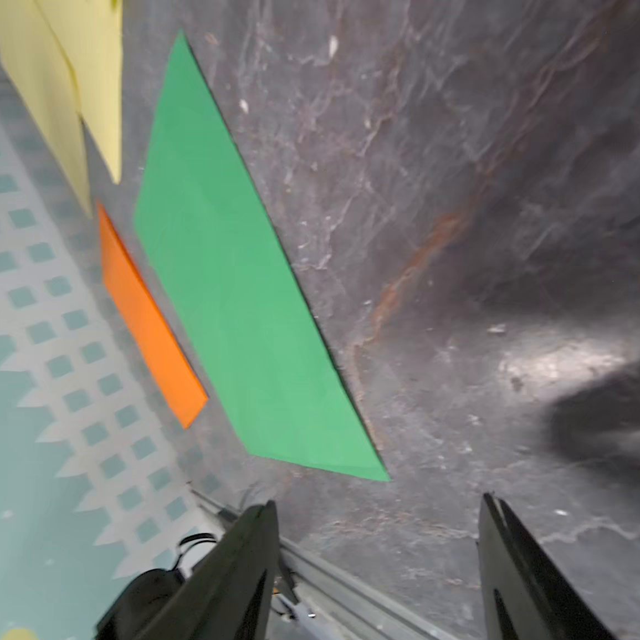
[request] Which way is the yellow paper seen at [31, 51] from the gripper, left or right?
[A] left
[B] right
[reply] A
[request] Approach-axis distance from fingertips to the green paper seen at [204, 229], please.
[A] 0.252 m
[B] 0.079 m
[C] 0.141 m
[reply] C
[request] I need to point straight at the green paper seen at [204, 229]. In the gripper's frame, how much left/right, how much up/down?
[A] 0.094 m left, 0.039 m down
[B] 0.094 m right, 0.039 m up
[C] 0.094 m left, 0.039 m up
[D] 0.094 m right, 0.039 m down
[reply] C
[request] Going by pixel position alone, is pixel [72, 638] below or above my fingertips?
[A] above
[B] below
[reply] B
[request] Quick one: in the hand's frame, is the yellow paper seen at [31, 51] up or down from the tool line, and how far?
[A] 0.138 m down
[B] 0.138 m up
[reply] B
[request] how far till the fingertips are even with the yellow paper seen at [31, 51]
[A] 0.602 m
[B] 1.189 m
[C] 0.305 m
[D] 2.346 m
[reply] C
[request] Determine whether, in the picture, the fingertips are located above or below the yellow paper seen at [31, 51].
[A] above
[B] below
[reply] B
